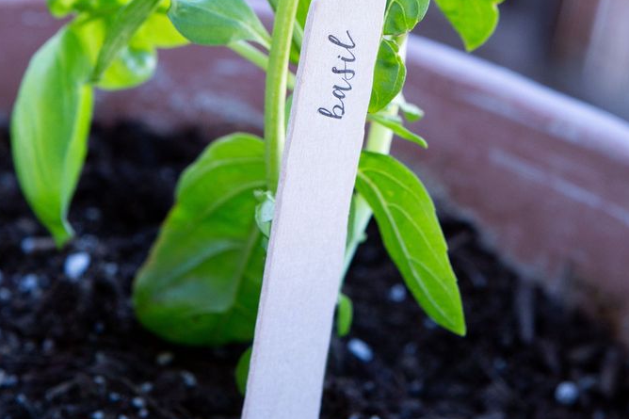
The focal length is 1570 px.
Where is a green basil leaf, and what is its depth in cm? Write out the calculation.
Position in the image: (53, 128)
Edges: (56, 243), (62, 28)
Span in pixels = √((62 − 56)² + (243 − 28)²) = 215 px
Actual span ≈ 5.3 cm
Depth = focal length × actual span ÷ span in pixels = 1570 × 5.3 ÷ 215 = 38.7 cm
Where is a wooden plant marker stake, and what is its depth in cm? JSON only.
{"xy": [303, 258], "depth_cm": 32.4}
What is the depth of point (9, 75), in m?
0.511
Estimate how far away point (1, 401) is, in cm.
39.6
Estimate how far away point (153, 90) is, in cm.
52.8
